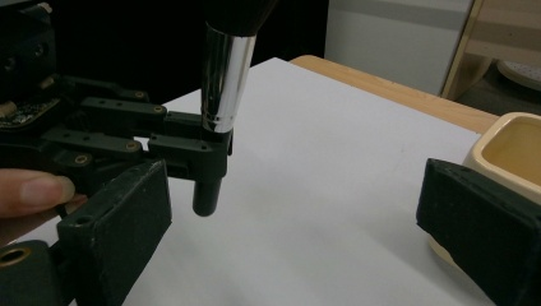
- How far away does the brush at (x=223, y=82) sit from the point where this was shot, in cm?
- 12.1 centimetres or so.
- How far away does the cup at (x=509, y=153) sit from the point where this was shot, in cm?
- 22.0 centimetres or so.
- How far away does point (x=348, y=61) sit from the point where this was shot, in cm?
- 169.9 centimetres or so.
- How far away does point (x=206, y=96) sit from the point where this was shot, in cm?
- 12.9 centimetres or so.
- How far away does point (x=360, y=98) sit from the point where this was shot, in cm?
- 45.1 centimetres or so.
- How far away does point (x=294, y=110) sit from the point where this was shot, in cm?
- 44.2 centimetres or so.
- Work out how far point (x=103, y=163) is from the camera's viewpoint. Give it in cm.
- Close to 13.3 centimetres.
